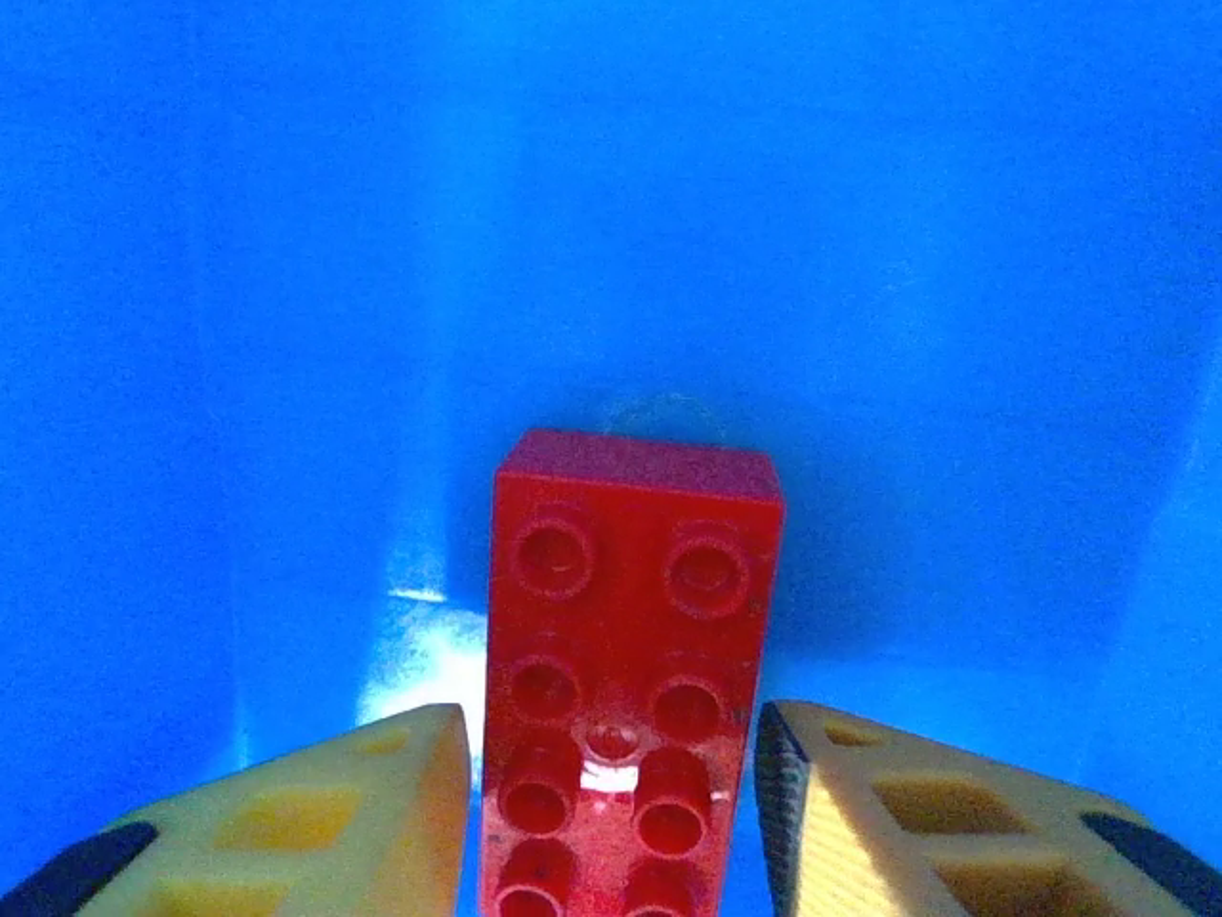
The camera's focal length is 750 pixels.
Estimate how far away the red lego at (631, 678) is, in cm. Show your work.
Physical size ≈ 2.9 cm
Opposite edges: (489, 672), (754, 685)
Apparent size = sqrt((754 - 489)^2 + (685 - 672)^2) = 265 px
Depth = focal length * physical size / apparent size = 750 * 2.9 / 265 = 8.2 cm
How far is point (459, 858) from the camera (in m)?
0.09
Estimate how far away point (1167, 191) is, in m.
0.08
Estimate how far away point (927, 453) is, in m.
0.09
